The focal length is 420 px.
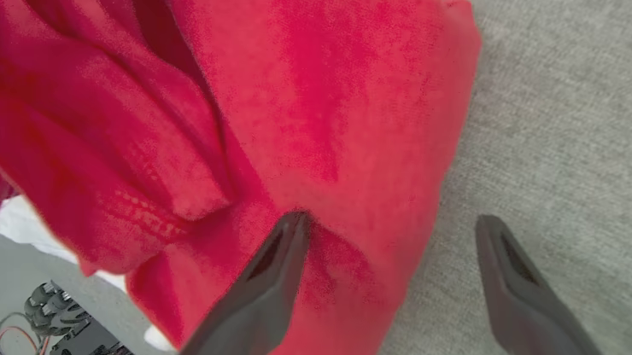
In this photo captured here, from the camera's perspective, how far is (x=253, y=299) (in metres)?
0.08

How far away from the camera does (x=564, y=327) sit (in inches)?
2.69

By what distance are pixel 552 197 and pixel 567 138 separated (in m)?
0.02

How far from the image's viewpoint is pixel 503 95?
11.2 centimetres

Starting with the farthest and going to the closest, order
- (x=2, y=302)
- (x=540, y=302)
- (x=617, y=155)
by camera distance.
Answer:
1. (x=2, y=302)
2. (x=617, y=155)
3. (x=540, y=302)

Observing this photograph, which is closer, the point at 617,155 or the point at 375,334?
the point at 617,155

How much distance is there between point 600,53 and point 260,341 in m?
0.11

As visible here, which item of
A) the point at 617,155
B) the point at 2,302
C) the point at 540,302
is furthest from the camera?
the point at 2,302

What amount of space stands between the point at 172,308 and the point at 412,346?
84 mm

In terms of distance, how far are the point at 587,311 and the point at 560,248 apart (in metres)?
0.02

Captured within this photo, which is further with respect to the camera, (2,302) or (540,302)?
(2,302)

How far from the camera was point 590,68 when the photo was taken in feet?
0.33

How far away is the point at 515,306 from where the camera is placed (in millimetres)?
76

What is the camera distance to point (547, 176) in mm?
107

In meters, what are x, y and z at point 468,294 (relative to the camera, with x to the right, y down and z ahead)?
(0.046, 0.036, 0.122)

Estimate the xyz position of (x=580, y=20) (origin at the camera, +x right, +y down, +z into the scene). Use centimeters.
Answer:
(6.8, -4.1, 10.1)

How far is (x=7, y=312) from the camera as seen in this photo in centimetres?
103.8

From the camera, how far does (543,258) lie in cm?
11.0

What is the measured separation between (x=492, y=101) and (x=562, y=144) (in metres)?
0.02

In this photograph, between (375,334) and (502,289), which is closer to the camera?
(502,289)

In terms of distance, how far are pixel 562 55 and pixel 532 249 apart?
0.177 feet

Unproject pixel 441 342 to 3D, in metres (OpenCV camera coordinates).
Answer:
(0.040, 0.053, 0.128)

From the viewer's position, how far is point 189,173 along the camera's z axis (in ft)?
0.40
